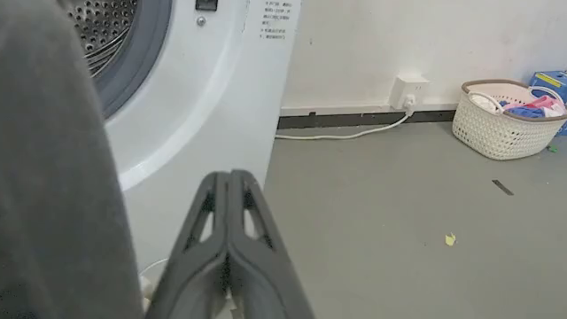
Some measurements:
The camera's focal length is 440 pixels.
nearest pick (the small white basket at x=500, y=118, the point at x=337, y=213):
The point at x=337, y=213
closer to camera (the point at x=290, y=229 vs the point at x=361, y=73):
The point at x=290, y=229
the point at x=536, y=102 depth from viewpoint:
130.4 cm
viewer distance to the point at x=479, y=252:
93.2 cm
point-to-point distance the point at x=536, y=102–the small white basket at x=500, y=118:
16.9 cm
camera range to the point at x=135, y=100:
44.3 cm
distance from the point at x=290, y=229 to the point at x=376, y=113:
55.8 cm
